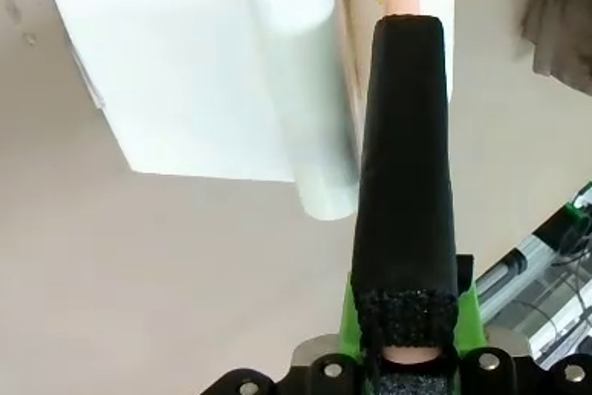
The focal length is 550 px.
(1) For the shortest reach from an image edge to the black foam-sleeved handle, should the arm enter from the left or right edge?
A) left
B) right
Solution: B
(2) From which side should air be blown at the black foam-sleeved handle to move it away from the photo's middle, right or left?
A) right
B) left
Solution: B
